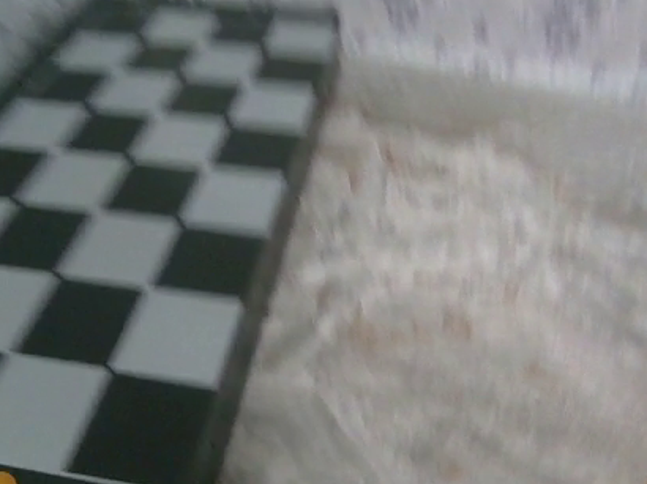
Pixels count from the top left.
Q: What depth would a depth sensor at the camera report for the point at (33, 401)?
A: approximately 21.3 centimetres
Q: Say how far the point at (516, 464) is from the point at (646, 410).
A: approximately 6.4 centimetres
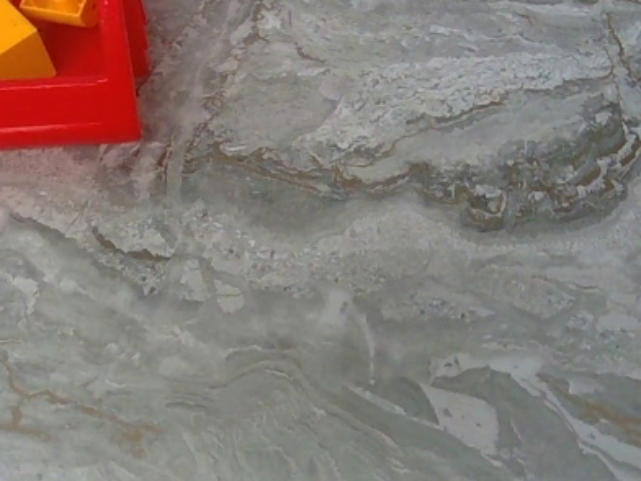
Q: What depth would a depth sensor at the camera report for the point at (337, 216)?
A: approximately 29.6 centimetres
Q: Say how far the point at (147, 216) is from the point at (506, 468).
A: approximately 18.8 centimetres
